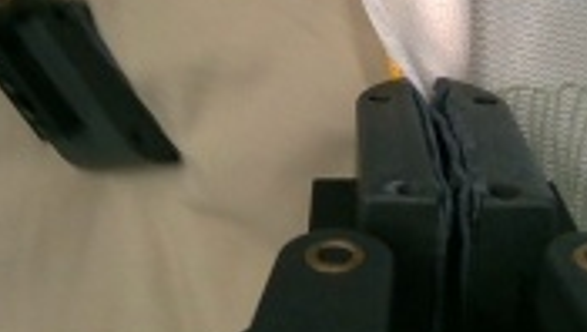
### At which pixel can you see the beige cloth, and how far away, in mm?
column 229, row 68, 168 millimeters

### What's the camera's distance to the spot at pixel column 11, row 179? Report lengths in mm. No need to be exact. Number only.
198

